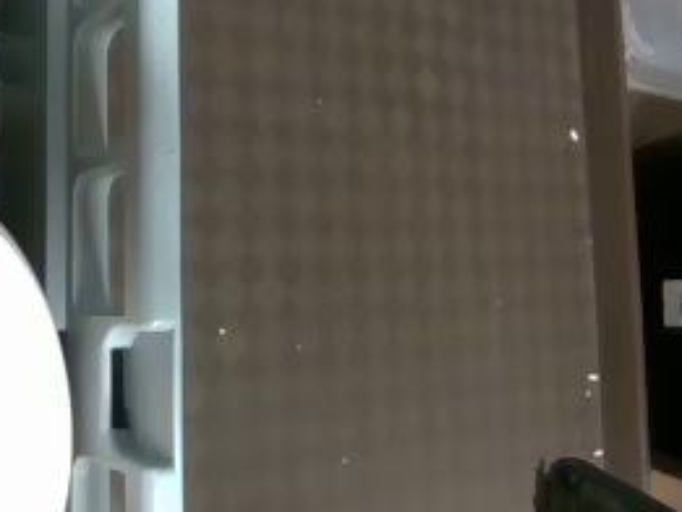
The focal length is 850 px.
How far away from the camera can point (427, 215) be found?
0.380 meters

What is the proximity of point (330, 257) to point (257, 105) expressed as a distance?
2.63 inches

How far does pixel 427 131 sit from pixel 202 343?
14.6 centimetres

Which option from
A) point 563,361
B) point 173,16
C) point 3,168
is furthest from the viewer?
point 563,361

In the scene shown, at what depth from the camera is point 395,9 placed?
37.4 cm

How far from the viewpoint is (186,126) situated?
30.0 centimetres

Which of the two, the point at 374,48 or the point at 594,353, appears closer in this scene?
the point at 374,48

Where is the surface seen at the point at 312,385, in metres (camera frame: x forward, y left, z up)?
(0.334, 0.012, -0.049)

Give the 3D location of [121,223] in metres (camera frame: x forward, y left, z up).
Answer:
(0.190, 0.050, 0.007)

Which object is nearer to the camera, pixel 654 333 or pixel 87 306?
pixel 87 306

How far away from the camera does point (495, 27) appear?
0.415 m

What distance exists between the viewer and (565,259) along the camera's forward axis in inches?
17.30

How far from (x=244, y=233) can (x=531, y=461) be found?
0.610 ft

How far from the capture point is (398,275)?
1.202 feet

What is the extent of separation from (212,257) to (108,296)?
0.110m

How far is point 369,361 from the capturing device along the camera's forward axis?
0.354 metres

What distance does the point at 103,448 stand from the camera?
195 millimetres

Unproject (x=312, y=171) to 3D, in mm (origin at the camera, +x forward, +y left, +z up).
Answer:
(338, 12, 33)

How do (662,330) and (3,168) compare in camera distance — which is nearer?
(3,168)

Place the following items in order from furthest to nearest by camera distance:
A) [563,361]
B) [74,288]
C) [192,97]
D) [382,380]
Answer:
[563,361], [382,380], [192,97], [74,288]

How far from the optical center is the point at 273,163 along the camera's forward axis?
0.326 m

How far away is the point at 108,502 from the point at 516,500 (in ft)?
0.827

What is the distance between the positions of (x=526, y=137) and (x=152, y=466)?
0.957 ft
